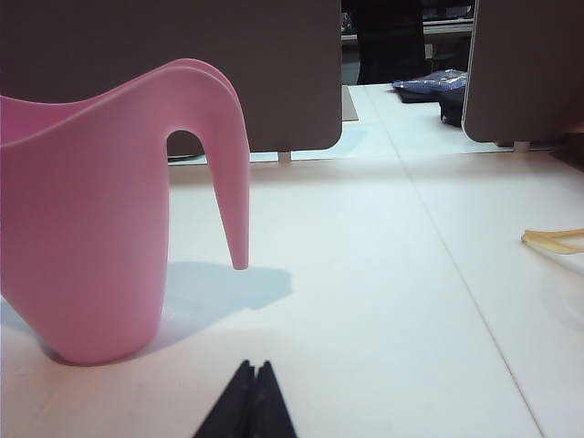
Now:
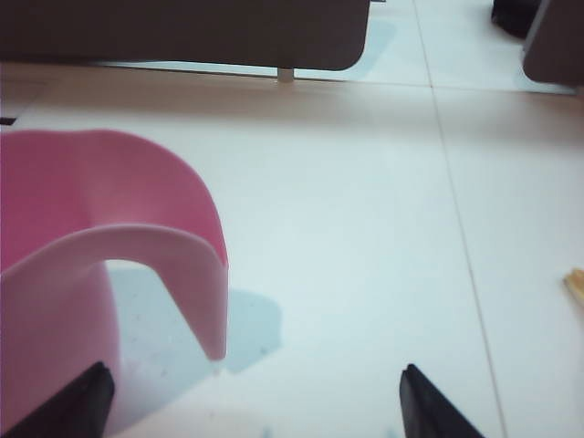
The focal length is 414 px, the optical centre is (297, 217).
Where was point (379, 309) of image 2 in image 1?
[371, 268]
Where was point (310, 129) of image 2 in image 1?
[306, 183]
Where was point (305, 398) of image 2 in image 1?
[314, 319]
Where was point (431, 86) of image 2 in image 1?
[398, 156]
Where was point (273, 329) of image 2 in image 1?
[285, 285]
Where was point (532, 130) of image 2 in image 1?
[482, 170]
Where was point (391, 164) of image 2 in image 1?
[373, 195]
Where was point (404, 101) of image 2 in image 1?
[379, 165]
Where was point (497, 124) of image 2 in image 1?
[454, 170]
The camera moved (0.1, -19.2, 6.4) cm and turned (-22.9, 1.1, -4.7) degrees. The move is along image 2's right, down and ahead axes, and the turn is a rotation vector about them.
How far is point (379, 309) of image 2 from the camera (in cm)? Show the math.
In image 1: (371, 268)
Lens distortion: small
Without the rotation = (371, 268) rotated by (22.9, -1.1, 4.7) degrees = (367, 105)
Shift in y = 105 - 309 = -204 px
Pixels from centre = 105 - 217 = -112 px
Depth = (focal length * move down - pixels from centre * move ahead) / shift = (414 * (-19.2) - (-112) * 6.4) / (-204) = (-7948.8 - (-716.8)) / (-204) = -7232 / (-204) = 35.5 cm
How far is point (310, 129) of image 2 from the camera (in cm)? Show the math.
In image 1: (306, 183)
Lens distortion: small
Without the rotation = (306, 183) rotated by (22.9, -1.1, 4.7) degrees = (309, 2)
Shift in y = 2 - 129 = -127 px
Pixels from centre = 2 - 217 = -215 px
Depth = (focal length * move down - pixels from centre * move ahead) / shift = (414 * (-19.2) - (-215) * 6.4) / (-127) = (-7948.8 - (-1376)) / (-127) = -6572.8 / (-127) = 51.8 cm
